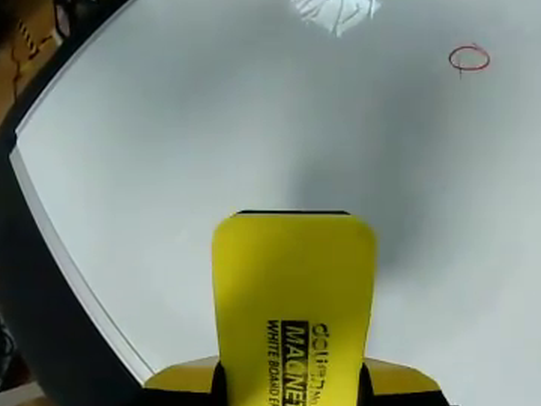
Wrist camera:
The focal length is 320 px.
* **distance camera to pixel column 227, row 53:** 23.7 centimetres.
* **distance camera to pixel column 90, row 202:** 23.5 centimetres.
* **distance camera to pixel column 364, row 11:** 22.5 centimetres.
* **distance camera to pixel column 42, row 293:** 23.1 centimetres.
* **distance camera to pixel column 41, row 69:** 29.4 centimetres.
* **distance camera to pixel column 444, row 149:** 19.3 centimetres.
